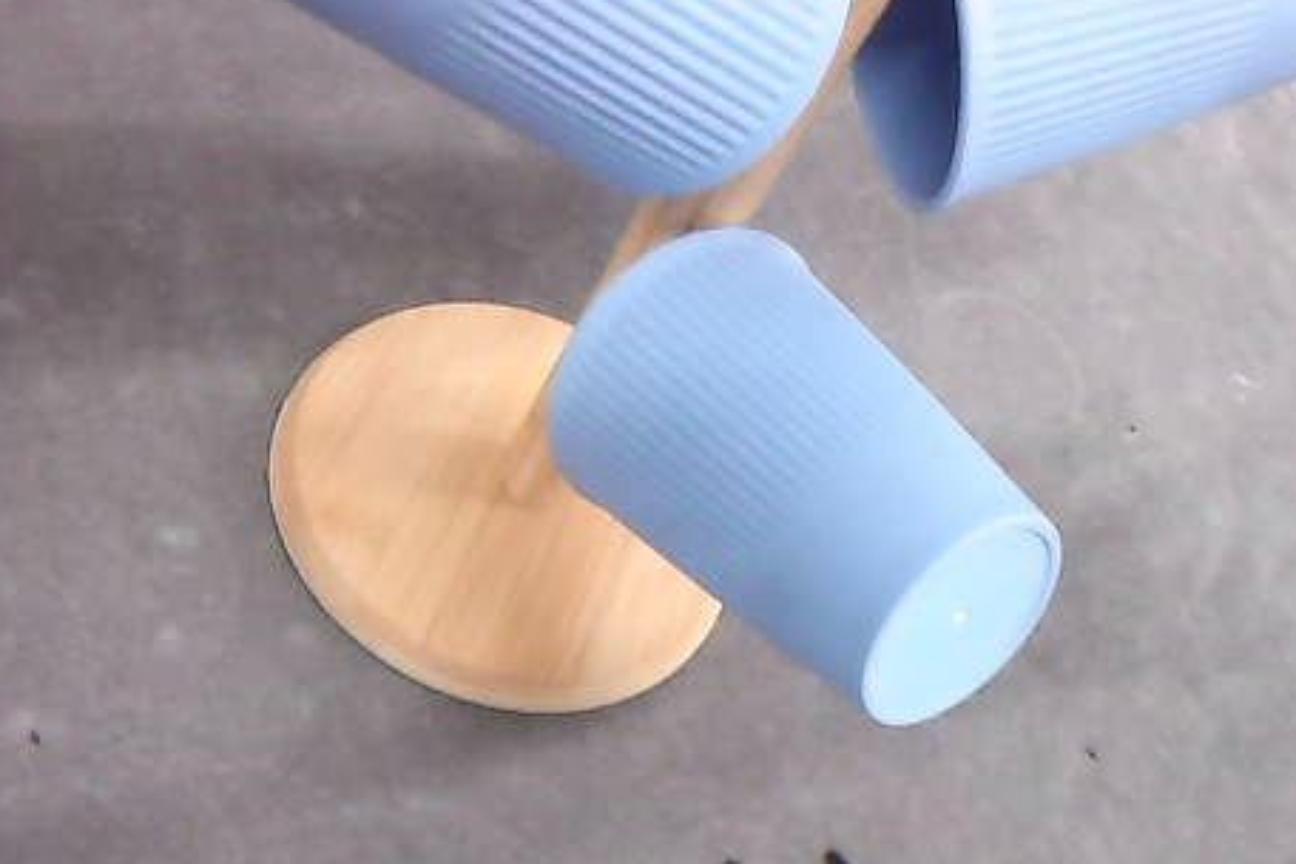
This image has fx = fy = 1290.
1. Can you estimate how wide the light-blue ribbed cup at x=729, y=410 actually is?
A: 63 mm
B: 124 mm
A
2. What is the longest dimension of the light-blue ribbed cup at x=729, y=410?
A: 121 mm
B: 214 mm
A
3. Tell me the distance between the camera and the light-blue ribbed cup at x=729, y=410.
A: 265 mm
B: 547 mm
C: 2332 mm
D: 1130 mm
A
